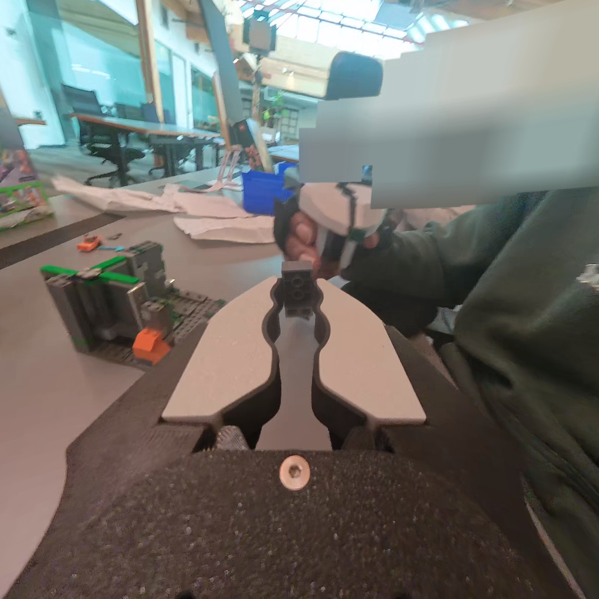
The spot at 338,196 is how far from the camera? Tell me briefly.

The camera is 15.0 centimetres from the spot at 338,196.

Could you work out the distance between the spot at 338,196 and the spot at 513,296? Tell me briefly.

23.7 centimetres or so.

In terms of distance from the camera, does the spot at 139,343 exceed the spot at 513,296? (yes/no)

No

